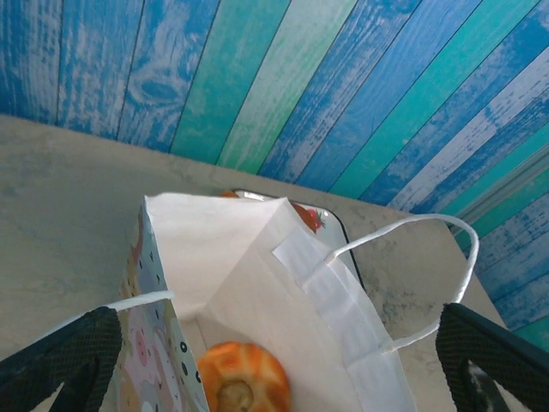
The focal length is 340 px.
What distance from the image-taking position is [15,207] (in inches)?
17.19

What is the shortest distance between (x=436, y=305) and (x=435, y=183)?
31.9 centimetres

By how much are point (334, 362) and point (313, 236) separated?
10.3 centimetres

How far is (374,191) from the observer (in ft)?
2.79

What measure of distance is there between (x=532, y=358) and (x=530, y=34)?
747 millimetres

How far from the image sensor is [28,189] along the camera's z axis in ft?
1.51

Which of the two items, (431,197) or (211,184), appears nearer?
(211,184)

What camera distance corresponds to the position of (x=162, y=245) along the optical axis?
0.857ft

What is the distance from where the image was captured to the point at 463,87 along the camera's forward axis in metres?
0.66

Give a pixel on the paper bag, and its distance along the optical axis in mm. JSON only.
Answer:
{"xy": [214, 257], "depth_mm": 316}

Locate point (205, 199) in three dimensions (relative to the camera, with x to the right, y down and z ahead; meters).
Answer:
(-0.049, -0.005, 0.234)

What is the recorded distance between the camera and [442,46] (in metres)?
0.58

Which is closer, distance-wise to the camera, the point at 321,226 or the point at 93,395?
the point at 93,395

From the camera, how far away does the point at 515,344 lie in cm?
6.7

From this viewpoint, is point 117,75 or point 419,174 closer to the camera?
point 117,75

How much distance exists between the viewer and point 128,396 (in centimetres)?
28.6

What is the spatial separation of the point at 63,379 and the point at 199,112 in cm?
57.7

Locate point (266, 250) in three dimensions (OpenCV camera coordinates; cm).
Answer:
(-0.9, 4.0, 30.4)
